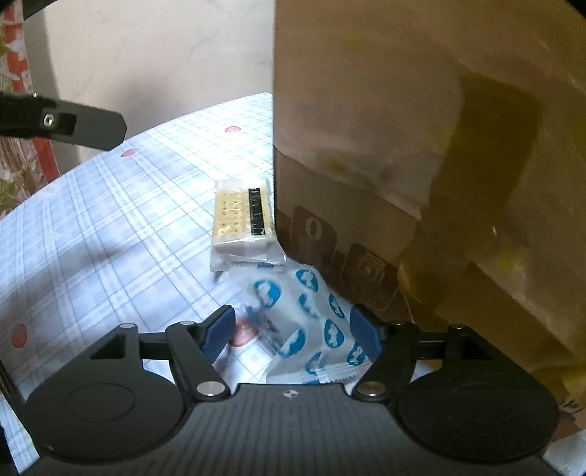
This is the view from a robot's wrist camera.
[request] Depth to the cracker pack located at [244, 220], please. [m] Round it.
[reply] Roughly 0.21 m from the viewpoint.
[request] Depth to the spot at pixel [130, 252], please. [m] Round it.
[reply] Roughly 0.21 m from the viewpoint.
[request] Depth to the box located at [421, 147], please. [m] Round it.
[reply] Roughly 0.09 m from the viewpoint.
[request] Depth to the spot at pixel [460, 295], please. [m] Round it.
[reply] Roughly 0.10 m from the viewpoint.
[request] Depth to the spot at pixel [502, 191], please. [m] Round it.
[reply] Roughly 0.07 m from the viewpoint.
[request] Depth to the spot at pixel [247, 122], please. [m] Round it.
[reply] Roughly 0.40 m from the viewpoint.
